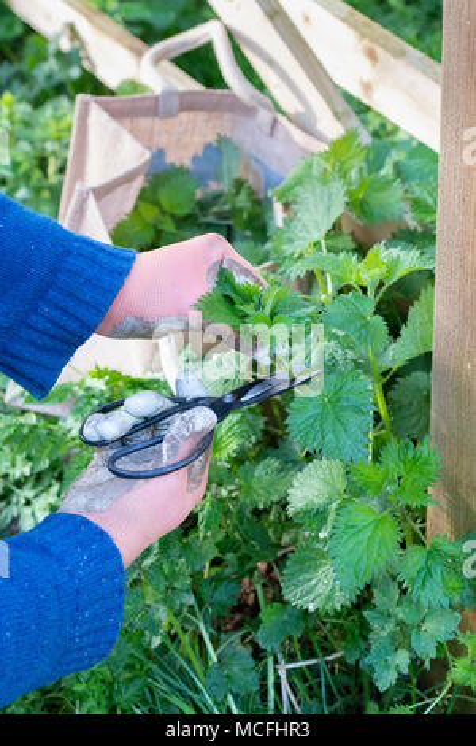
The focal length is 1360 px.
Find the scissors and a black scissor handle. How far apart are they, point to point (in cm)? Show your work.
Scissors: at (181, 407), depth ≈ 104.1 cm
Black scissor handle: at (145, 422), depth ≈ 103.0 cm
Offset in the image plane ≈ 3.0 cm
Depth offset = 104.1 − 103.0 = 1.1 cm
Total distance = √(offset in the image plane² + depth offset²) = √(3.0² + 1.1²) = 3.2 cm
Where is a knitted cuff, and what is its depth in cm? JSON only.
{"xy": [76, 589], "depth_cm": 95.6}
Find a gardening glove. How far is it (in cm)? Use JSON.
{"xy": [143, 496], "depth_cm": 99.5}
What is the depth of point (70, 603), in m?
0.956
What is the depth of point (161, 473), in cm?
98.9
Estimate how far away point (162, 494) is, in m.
0.999
